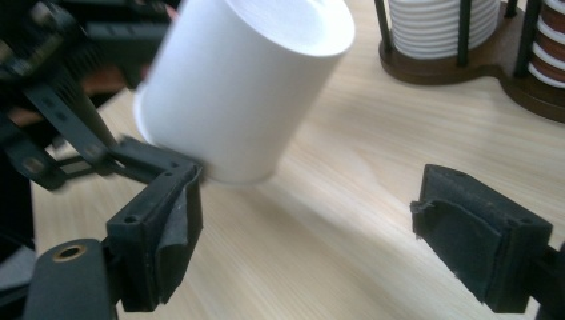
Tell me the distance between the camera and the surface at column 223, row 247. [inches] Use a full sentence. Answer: The surface at column 223, row 247 lies at roughly 8.0 inches from the camera.
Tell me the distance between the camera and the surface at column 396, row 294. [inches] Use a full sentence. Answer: The surface at column 396, row 294 lies at roughly 5.7 inches from the camera.
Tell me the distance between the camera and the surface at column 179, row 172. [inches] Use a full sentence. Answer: The surface at column 179, row 172 lies at roughly 3.4 inches from the camera.
